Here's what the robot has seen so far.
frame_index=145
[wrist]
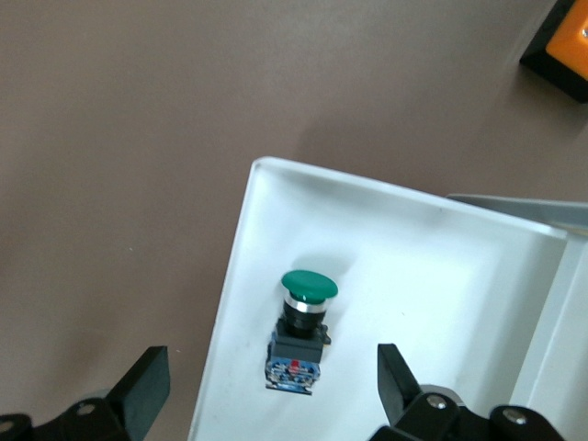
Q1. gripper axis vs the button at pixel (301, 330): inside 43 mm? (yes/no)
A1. yes

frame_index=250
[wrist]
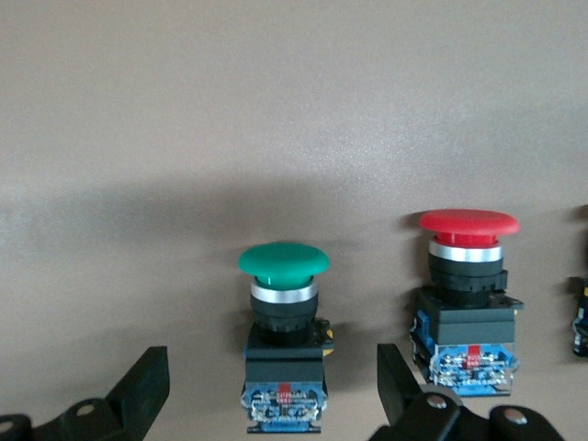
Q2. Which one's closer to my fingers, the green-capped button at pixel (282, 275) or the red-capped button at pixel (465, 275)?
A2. the green-capped button

